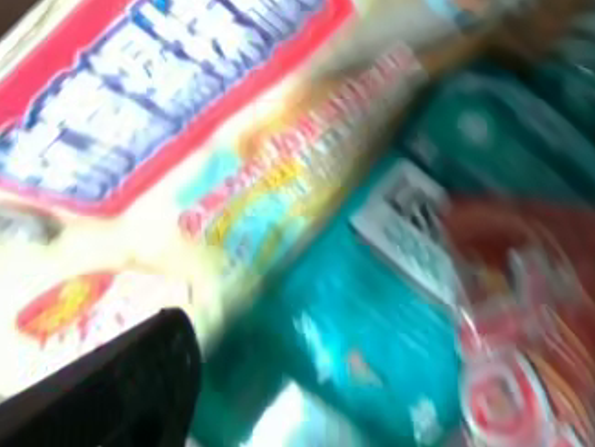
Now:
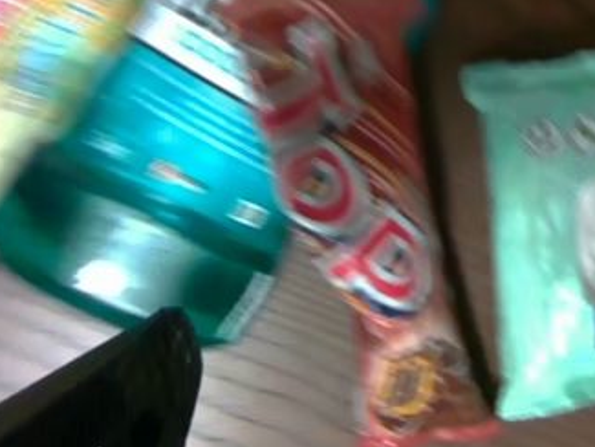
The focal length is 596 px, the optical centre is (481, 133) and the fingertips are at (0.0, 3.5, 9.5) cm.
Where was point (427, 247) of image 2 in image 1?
out of view
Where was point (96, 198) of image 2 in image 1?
[278, 372]
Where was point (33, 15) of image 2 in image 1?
[260, 190]
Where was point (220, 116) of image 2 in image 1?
[413, 311]
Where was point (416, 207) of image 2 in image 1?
[589, 428]
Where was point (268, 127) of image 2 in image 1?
[463, 335]
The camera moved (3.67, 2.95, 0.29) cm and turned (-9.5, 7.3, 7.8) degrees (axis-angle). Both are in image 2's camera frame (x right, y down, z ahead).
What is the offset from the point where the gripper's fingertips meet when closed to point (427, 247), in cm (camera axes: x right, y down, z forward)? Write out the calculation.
In image 1: out of view, so can't triangulate
Depth by eye ≈ 18.2 cm
Right of the camera = (x - centre x) × depth / focal length = (427 - 481) × 18.2 / 596 = -1.6 cm
Down from the camera = (y - centre y) × depth / focal length = (247 - 133) × 18.2 / 596 = 3.5 cm
Offset = (right, down, depth) - fingertips = (-1.6, 3.5, 18.2) - (0.0, 3.5, 9.5) = (-1.6, 0.0, 8.7) cm
Would closing now pinch that exact spot? no
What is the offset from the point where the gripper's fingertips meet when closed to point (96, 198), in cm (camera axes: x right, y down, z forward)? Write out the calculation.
In image 1: (278, 372)
Lens distortion: small
Corrected for the turn = (278, 372) rotated by (9.5, -7.3, -7.8) degrees = (231, 302)
Parallax in x = 231 - 96 = 135 px
Pixels from centre = 231 - 481 = -250 px
Depth = (focal length × move right - pixels from centre × move ahead) / parallax = (596 × 3.67 - (-250) × 0.29) / 135 = (2187.32 - (-72.5)) / 135 = 2259.82 / 135 = 16.7 cm
Right of the camera = (x - centre x) × depth / focal length = (96 - 481) × 16.7 / 596 = -10.8 cm
Down from the camera = (y - centre y) × depth / focal length = (198 - 133) × 16.7 / 596 = 1.8 cm
Offset = (right, down, depth) - fingertips = (-10.8, 1.8, 16.7) - (0.0, 3.5, 9.5) = (-10.8, -1.7, 7.2) cm
Would closing now pinch that exact spot? no
